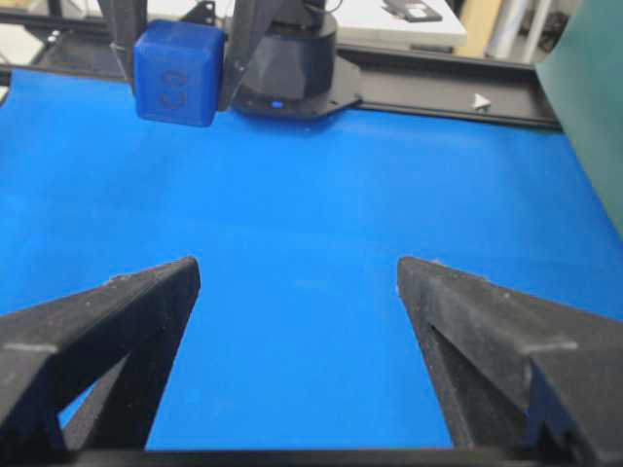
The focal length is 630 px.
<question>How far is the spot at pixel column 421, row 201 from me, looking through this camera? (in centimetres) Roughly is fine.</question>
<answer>approx. 66 centimetres</answer>
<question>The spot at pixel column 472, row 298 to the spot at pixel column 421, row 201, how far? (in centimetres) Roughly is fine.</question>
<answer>approx. 55 centimetres</answer>
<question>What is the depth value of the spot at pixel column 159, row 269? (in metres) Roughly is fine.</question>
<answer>approx. 0.14 metres</answer>
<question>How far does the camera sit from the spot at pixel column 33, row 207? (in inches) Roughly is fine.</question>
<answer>approx. 23 inches</answer>
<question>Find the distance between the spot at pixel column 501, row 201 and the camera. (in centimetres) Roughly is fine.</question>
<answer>approx. 67 centimetres</answer>
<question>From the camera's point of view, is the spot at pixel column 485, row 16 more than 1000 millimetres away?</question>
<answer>yes</answer>
